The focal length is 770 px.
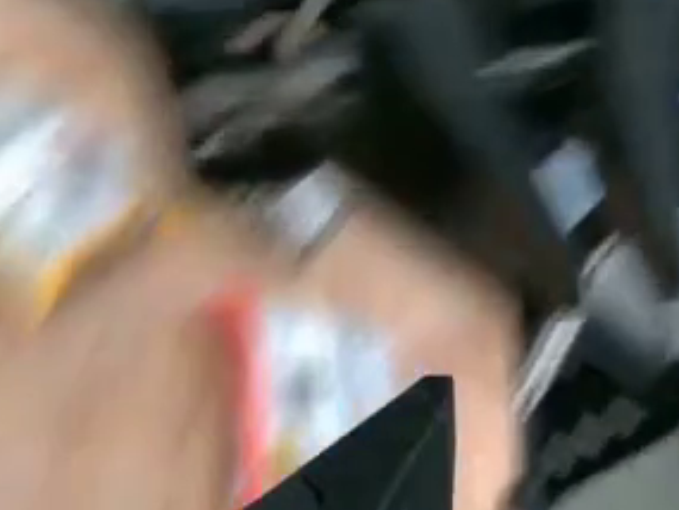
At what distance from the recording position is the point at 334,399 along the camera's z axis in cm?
42.8

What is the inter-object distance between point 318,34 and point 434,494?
136 millimetres

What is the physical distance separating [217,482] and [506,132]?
0.292 m

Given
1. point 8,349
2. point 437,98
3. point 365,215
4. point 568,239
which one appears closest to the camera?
point 568,239

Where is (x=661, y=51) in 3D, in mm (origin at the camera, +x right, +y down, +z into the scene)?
(72, -47, 165)

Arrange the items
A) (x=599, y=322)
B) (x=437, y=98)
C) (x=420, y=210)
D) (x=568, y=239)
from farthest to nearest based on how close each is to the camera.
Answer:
(x=599, y=322) → (x=420, y=210) → (x=437, y=98) → (x=568, y=239)

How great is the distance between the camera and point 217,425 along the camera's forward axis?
0.420 metres

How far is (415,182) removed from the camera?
7.51 inches

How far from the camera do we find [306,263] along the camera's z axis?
0.536 metres

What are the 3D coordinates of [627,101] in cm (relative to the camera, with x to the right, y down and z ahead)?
(6.2, -3.4, 15.9)

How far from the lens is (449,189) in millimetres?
182

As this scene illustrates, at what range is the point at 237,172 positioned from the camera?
21.5cm

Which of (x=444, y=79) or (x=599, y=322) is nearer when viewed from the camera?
(x=444, y=79)

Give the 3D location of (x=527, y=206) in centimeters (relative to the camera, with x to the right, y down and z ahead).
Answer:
(3.7, -1.0, 14.7)

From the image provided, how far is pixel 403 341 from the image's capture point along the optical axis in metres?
0.558

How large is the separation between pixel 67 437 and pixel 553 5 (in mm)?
288

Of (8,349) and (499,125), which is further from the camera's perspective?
(8,349)

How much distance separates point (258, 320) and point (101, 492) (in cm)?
11.7

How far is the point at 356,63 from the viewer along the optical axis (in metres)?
0.180

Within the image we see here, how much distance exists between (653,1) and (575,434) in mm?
653

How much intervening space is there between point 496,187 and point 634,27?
5.3 centimetres

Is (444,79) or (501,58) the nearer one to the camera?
(444,79)

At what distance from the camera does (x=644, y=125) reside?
0.155 metres
